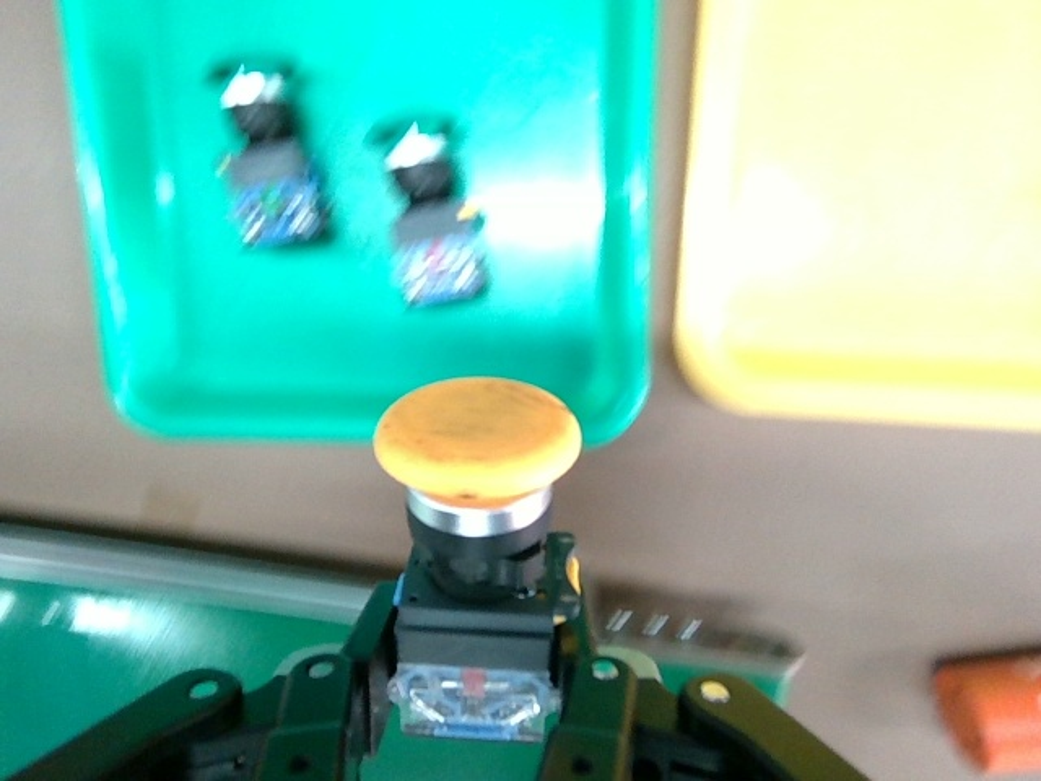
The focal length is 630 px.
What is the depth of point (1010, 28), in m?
0.260
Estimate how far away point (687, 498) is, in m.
0.308
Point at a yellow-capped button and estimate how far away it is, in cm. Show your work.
Position in the image: (472, 440)
Endpoints: (374, 442), (579, 442)
Size in the image = 579 - 374 = 205 px
Real size ≈ 4.1 cm
Distance = focal length * real size / size in the image = 630 * 4.1 / 205 = 12.6 cm
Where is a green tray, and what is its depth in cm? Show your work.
Position in the image: (230, 340)
Endpoints: (87, 222), (648, 222)
Size in the image = 648 - 87 = 561 px
Real size ≈ 25.0 cm
Distance = focal length * real size / size in the image = 630 * 25.0 / 561 = 28.1 cm
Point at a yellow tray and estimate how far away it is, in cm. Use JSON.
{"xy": [862, 251], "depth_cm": 28.0}
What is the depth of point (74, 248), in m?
0.308
